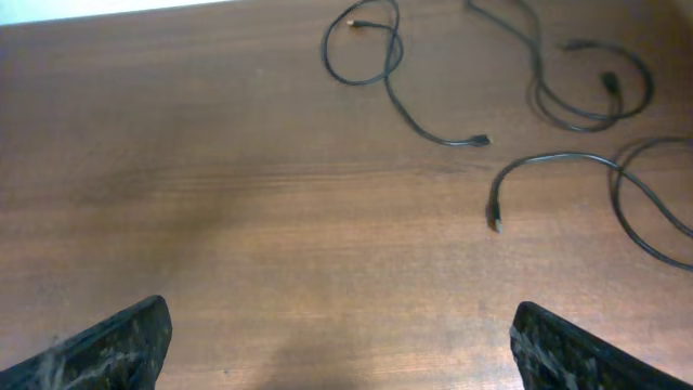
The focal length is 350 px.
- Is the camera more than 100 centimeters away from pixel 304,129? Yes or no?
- no
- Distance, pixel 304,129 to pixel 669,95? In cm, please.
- Looks like 53.9 centimeters.
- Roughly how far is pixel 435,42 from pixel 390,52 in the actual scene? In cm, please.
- Best guess: 7.9 centimeters.
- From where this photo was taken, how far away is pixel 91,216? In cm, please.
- The camera is 51.0 centimeters from pixel 91,216.
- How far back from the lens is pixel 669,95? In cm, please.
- Estimated at 50.9 centimeters.
